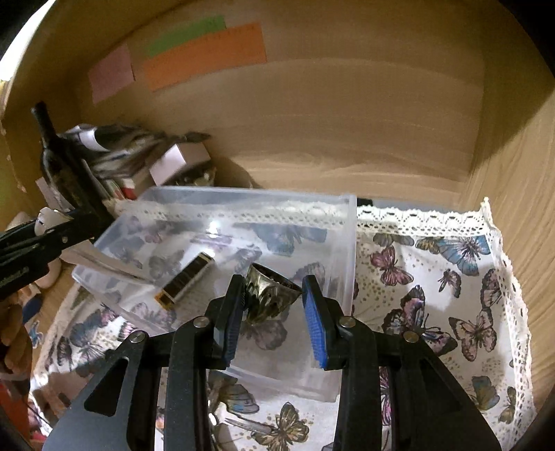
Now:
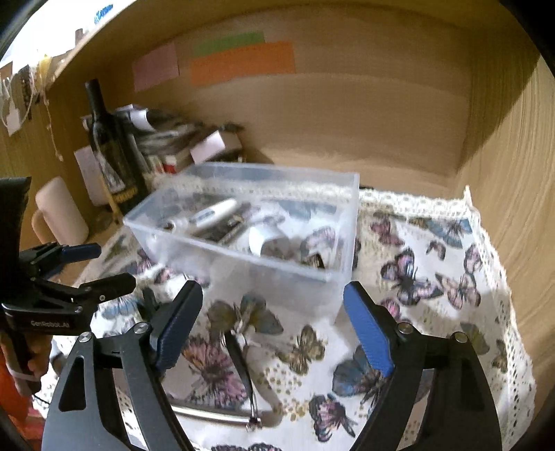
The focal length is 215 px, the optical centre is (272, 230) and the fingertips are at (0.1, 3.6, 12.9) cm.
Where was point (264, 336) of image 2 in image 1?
[237, 415]
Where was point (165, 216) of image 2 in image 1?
[128, 250]
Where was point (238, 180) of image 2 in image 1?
[205, 204]
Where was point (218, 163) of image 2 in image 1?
[179, 187]
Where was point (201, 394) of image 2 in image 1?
out of view
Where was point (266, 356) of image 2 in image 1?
[240, 437]
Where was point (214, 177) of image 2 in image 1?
[177, 201]
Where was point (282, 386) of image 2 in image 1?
out of view
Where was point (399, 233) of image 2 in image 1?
[405, 264]
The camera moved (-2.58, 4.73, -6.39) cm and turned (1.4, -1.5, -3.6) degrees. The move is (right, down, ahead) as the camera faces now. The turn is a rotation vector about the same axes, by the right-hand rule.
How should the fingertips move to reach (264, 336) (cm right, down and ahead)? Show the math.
Match in image 1: (237, 415)
Lens distortion: too large to triangulate
Estimated depth ≈ 18.0 cm
Right of the camera ≈ -0.8 cm
Down from the camera ≈ 9.7 cm
Offset = (right, down, depth) - fingertips = (-0.8, 9.7, 18.0) - (0.1, 3.6, 12.9) = (-0.9, 6.1, 5.1) cm
Between the fingers? no
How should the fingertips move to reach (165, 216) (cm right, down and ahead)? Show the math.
Match in image 1: (128, 250)
Lens distortion: too large to triangulate
Estimated depth ≈ 28.2 cm
Right of the camera ≈ -15.5 cm
Down from the camera ≈ -2.0 cm
Offset = (right, down, depth) - fingertips = (-15.5, -2.0, 28.2) - (0.1, 3.6, 12.9) = (-15.6, -5.6, 15.3) cm
Between the fingers? no
